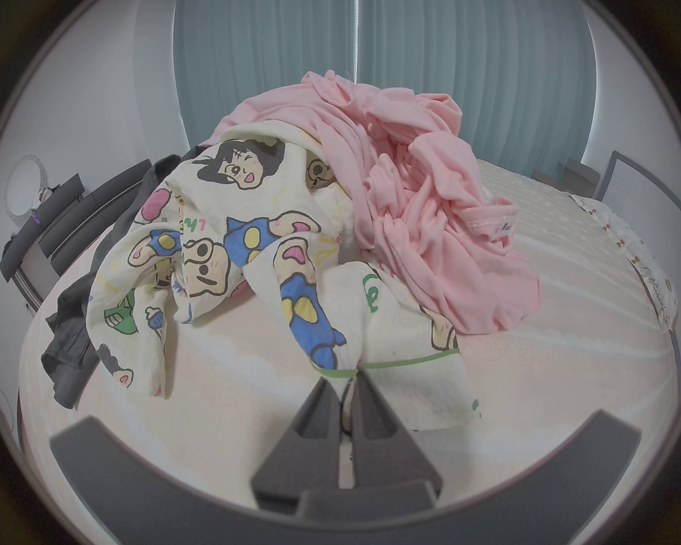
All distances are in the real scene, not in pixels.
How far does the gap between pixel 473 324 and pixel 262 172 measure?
0.482 ft

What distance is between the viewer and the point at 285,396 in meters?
0.077

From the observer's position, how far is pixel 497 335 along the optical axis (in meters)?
0.094

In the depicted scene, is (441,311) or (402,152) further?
(402,152)

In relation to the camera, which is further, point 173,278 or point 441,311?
point 173,278

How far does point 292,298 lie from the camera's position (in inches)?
3.03

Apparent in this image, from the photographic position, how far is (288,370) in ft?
0.285

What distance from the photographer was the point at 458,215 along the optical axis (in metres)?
0.083

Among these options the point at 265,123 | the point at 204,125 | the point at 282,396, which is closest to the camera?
the point at 282,396

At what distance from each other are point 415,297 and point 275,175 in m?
0.106

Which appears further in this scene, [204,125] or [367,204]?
[204,125]

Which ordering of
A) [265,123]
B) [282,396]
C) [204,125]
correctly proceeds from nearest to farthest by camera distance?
[282,396] < [265,123] < [204,125]

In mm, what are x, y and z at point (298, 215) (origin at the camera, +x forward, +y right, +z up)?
(86, -20, 28)

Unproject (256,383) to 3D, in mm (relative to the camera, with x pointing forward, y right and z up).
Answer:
(81, -43, -57)

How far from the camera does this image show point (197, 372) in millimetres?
81

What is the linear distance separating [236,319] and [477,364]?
149 mm

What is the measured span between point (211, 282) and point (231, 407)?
0.229 feet

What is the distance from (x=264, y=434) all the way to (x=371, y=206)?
5.14 inches

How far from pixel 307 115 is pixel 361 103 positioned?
0.040 m

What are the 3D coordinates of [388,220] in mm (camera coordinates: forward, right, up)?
(100, 27, 30)

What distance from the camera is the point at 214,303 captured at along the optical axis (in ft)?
0.338

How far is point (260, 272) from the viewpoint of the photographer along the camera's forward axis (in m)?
0.082

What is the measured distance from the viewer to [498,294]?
81mm
